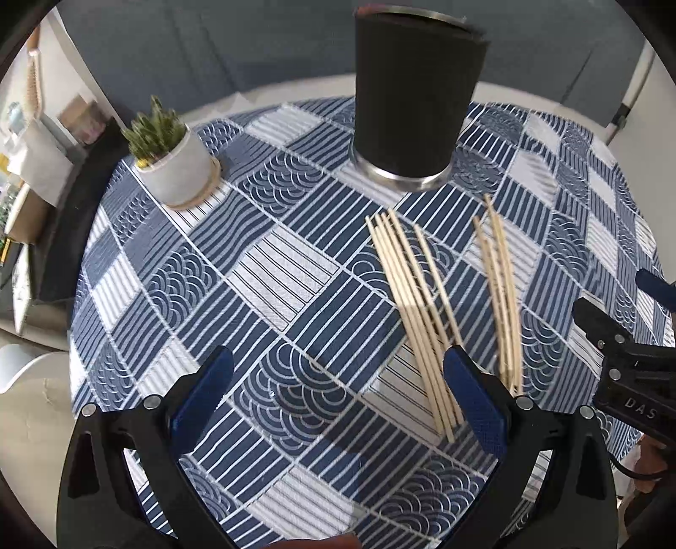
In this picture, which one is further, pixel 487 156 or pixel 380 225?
pixel 487 156

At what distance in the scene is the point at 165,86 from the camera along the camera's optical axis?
26.9 cm

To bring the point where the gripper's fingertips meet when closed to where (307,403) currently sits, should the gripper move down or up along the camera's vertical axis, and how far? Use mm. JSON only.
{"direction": "down", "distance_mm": 61}

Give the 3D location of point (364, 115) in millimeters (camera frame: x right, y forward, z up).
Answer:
(24, 194, 138)

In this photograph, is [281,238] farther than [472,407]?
Yes

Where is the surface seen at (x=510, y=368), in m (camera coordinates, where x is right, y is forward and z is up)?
(0.145, 0.173, -0.078)

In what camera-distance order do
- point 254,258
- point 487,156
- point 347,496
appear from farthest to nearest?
point 487,156
point 254,258
point 347,496

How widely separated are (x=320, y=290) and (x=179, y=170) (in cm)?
17.9

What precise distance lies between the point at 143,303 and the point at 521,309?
1.198ft

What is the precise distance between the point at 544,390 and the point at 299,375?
0.221 meters

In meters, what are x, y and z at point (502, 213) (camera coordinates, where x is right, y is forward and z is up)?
(0.174, 0.228, 0.064)

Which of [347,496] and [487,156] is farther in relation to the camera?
[487,156]

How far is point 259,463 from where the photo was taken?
0.158 meters

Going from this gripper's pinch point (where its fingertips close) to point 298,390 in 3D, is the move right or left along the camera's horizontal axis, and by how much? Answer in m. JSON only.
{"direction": "left", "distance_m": 0.029}

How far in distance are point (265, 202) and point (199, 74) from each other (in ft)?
0.939

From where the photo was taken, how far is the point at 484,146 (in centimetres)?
26.6

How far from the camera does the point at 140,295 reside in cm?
21.4

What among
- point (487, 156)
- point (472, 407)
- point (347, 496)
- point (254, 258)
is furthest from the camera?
point (487, 156)

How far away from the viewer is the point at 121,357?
0.190 metres

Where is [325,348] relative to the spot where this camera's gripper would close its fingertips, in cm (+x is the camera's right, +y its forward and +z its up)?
(-0.8, 6.1, -2.1)

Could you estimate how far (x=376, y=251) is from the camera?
0.712 ft

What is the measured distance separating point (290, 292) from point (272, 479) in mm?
157

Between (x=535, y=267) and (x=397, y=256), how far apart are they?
149 mm

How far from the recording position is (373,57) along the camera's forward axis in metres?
0.136

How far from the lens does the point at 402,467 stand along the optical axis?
153 millimetres

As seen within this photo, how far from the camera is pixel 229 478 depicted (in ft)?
0.496

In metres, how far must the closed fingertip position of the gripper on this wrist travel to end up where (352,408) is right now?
0.078
